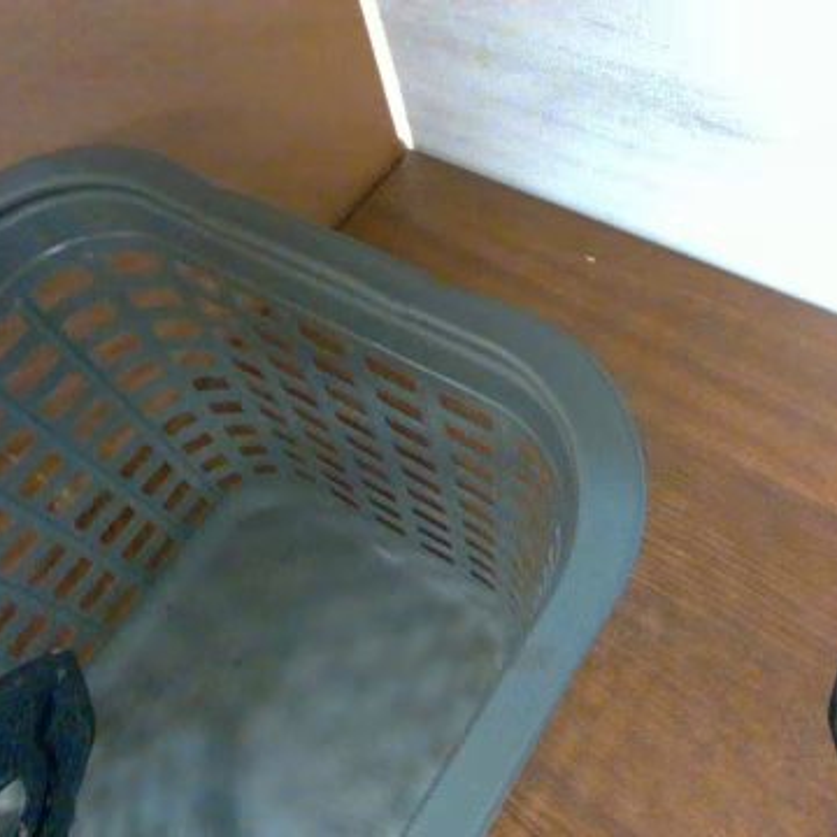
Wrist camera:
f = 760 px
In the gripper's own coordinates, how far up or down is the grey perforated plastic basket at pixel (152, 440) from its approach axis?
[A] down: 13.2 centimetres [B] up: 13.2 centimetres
[A]
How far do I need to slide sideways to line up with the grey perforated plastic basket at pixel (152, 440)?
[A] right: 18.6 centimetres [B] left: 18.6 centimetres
[B]
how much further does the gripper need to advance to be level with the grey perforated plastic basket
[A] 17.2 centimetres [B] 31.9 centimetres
[B]
